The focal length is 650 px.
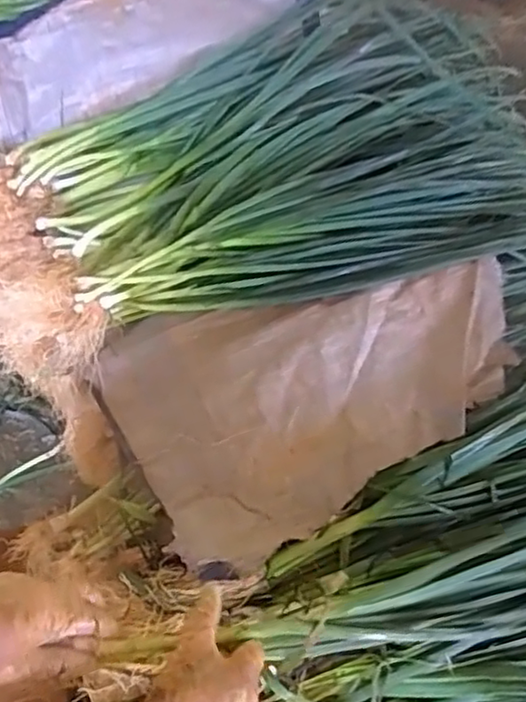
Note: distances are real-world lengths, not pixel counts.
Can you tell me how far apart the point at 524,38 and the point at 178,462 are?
1642mm

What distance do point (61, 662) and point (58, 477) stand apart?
94.9cm

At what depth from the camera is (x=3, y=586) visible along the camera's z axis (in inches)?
17.61

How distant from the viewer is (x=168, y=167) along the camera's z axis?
96.9 cm

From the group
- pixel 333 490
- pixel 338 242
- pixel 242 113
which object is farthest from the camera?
pixel 242 113

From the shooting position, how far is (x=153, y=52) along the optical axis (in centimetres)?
99.3

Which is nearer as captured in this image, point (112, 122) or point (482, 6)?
point (112, 122)

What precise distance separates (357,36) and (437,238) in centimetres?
33.5

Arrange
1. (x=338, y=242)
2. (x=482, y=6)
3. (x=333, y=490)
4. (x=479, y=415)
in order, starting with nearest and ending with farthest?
(x=333, y=490), (x=479, y=415), (x=338, y=242), (x=482, y=6)

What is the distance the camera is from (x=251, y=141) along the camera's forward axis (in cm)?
94.4

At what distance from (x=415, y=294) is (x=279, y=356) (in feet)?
0.64

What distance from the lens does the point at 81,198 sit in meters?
0.96

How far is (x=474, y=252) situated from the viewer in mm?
874

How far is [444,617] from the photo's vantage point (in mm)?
605

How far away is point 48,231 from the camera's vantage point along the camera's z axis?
925 mm

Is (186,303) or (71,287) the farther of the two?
(186,303)

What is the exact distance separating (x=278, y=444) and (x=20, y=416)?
33.56 inches

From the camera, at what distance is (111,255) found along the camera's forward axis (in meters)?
0.90

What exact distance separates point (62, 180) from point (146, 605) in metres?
0.60

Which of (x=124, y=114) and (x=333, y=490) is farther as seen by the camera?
(x=124, y=114)

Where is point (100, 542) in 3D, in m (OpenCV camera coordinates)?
(-0.194, 0.228, 0.741)

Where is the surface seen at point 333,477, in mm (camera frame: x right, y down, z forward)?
(80, 143, 725)

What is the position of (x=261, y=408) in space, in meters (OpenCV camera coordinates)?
(-0.003, 0.071, 0.778)
